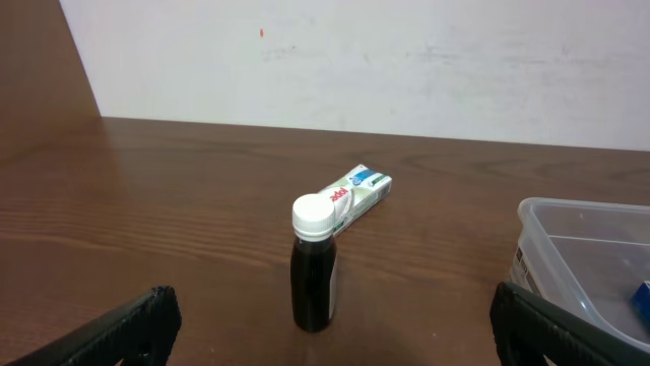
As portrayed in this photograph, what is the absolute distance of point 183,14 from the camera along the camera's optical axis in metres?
0.550

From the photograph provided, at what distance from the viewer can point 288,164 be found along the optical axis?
50.9 cm

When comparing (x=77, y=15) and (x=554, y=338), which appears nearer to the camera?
(x=554, y=338)

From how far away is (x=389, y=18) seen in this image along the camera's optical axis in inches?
20.18

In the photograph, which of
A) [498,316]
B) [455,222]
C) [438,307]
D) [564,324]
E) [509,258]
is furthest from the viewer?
[455,222]

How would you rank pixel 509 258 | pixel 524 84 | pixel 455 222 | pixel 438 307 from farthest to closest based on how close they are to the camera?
pixel 524 84 > pixel 455 222 > pixel 509 258 > pixel 438 307

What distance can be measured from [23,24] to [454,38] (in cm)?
67.2

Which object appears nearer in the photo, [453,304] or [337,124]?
[453,304]

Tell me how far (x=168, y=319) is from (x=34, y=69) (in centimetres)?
65.5

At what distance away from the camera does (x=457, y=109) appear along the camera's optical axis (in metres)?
0.571

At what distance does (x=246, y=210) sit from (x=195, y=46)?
34.7cm

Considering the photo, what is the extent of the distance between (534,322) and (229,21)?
598 millimetres

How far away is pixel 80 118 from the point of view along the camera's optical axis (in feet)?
2.051

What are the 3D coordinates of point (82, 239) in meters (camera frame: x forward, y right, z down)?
(0.359, -0.269, 0.061)

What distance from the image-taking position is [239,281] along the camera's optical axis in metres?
0.314

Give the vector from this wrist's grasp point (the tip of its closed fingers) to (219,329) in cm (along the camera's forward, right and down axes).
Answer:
(17.5, -8.7, 8.7)

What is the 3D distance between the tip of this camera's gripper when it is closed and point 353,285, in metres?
0.227

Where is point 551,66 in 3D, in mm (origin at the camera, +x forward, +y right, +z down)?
(516, 356, -185)

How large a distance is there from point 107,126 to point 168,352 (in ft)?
2.221

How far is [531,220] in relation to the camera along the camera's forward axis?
244 millimetres

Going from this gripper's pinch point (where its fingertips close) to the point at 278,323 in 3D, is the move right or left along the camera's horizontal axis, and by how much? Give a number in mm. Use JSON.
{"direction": "left", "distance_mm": 39}

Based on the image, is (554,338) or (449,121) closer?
(554,338)

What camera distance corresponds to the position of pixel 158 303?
8.6 cm

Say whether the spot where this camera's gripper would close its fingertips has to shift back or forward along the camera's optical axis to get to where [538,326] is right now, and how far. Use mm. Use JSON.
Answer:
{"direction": "back", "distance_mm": 21}

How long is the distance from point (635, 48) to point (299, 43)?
0.512 metres

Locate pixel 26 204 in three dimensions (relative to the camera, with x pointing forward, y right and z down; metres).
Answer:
(0.410, -0.377, 0.026)

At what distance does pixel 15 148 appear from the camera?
512 mm
